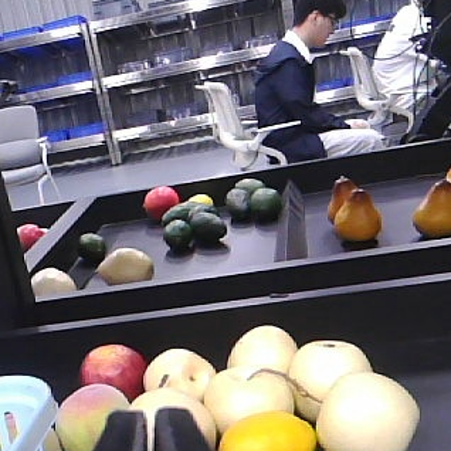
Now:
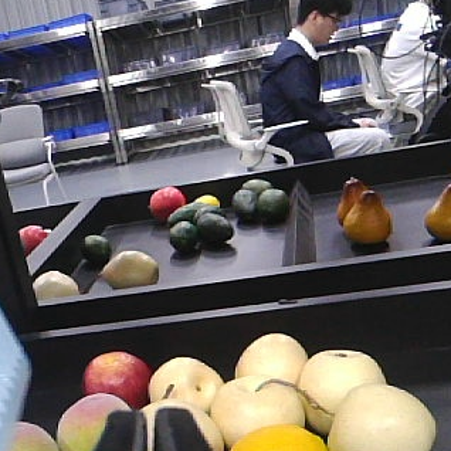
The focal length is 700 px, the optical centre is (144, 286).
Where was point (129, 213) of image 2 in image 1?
[124, 212]
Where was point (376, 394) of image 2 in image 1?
[363, 383]
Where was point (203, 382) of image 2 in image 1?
[197, 372]
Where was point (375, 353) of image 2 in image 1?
[362, 344]
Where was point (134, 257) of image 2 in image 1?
[129, 254]
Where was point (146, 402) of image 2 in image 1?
[141, 391]
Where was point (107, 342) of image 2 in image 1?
[103, 335]
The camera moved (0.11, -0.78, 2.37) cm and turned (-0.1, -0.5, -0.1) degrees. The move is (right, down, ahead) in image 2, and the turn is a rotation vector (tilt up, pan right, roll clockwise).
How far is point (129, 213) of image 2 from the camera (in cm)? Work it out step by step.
Match in image 1: (124, 212)
Lens distortion: small
Without the rotation = (124, 212) rotated by (0.1, 0.5, 0.1) degrees = (130, 211)
Disparity in y = 211 − 213 = -2 px, too small to triangulate
Estimated depth ≈ 162.5 cm
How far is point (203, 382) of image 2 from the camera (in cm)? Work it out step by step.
Match in image 1: (197, 372)
Lens distortion: small
Without the rotation = (197, 372) rotated by (0.1, 0.5, 0.1) degrees = (203, 371)
Disparity in y = 371 − 382 = -11 px
Pixels from centre = 371 − 286 = 85 px
Depth = (focal length × move down − pixels from centre × move ahead) / disparity = (700 × (-0.78) − 85 × 2.37) / (-11) = (-546 − 201.45) / (-11) = -747.45 / (-11) = 68.0 cm
